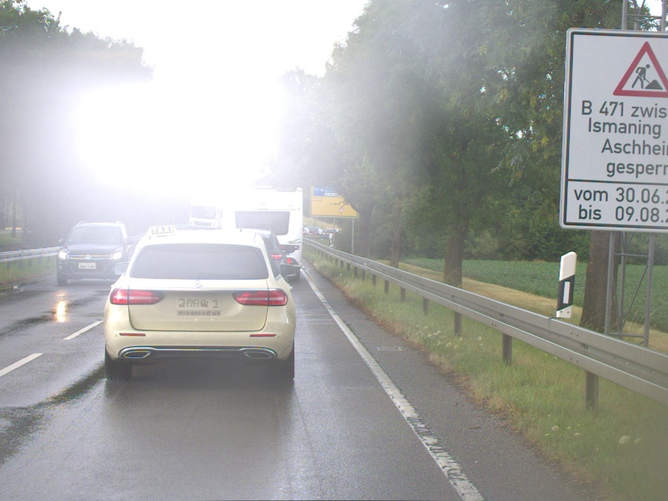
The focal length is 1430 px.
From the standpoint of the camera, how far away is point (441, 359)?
16.2 metres

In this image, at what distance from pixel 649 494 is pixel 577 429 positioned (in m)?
2.48

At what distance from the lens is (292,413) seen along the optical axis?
42.6 feet

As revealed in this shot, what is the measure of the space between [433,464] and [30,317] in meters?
15.3

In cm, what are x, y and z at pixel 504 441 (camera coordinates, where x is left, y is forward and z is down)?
(-121, 1016, 134)

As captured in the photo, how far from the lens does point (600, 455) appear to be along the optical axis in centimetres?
894

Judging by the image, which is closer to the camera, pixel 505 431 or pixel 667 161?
pixel 505 431

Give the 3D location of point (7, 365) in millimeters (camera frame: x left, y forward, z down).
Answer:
(3545, 15467, 1237)

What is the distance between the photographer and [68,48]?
210 ft

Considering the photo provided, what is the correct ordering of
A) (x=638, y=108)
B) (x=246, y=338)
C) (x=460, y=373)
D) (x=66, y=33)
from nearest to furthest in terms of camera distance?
(x=246, y=338) < (x=460, y=373) < (x=638, y=108) < (x=66, y=33)

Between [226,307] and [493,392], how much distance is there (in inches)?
99.0

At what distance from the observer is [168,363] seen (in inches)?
517

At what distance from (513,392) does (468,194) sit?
1136 inches

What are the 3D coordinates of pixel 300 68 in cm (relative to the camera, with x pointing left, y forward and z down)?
(186, 7945, -1005)

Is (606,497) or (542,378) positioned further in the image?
(542,378)

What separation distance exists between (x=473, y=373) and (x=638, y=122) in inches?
207

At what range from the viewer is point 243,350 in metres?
12.8

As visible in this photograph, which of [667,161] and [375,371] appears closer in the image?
[375,371]

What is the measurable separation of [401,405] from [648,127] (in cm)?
724

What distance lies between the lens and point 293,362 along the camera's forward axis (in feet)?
42.9

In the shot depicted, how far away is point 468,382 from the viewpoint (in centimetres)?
1367

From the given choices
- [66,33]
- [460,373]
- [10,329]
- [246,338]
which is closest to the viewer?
[246,338]

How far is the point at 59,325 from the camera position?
71.0 feet
